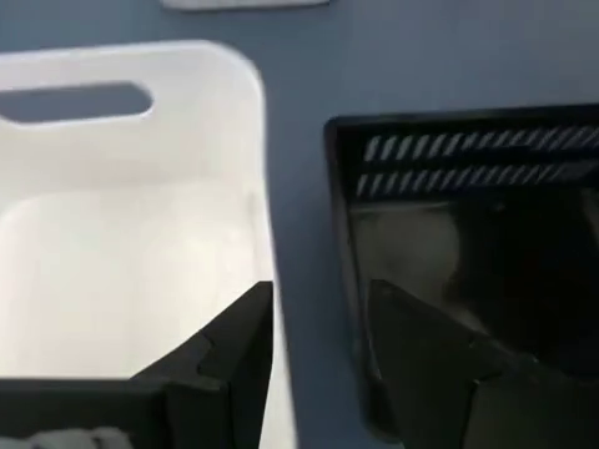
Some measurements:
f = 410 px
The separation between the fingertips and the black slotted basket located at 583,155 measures 152 millimeters.
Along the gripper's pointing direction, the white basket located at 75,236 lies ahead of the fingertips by 77 millimeters.
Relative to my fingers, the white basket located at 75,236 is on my left.
